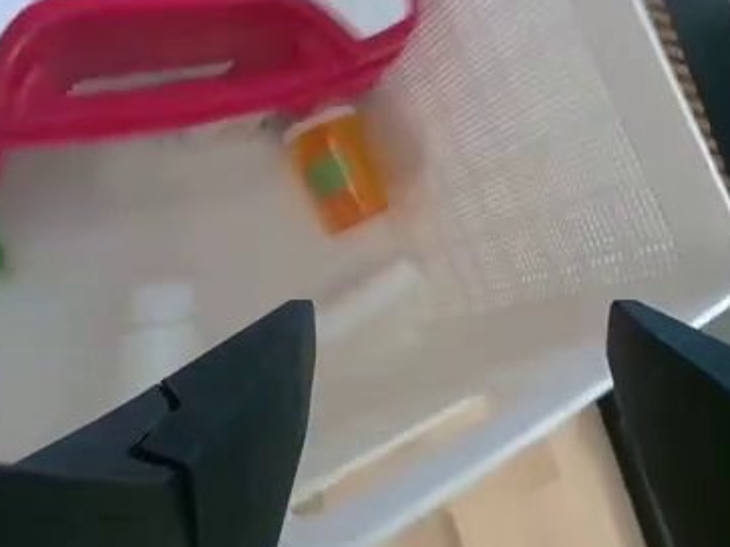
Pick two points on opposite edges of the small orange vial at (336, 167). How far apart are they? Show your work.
Actual size ≈ 4.1 cm
Opposite edges: (307, 182), (368, 152)
Size in pixels = sqrt((368 - 307)^2 + (182 - 152)^2) = 68 px
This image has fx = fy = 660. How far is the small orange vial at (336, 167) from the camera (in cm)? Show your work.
Distance = focal length * actual size / size in pixels = 660 * 4.1 / 68 = 39.8 cm
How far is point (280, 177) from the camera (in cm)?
39.6
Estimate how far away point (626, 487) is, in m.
0.465
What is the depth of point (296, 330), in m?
0.092
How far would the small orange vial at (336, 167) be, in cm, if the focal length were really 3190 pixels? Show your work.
Distance = focal length * actual size / size in pixels = 3190 * 4.1 / 68 = 192.3 cm
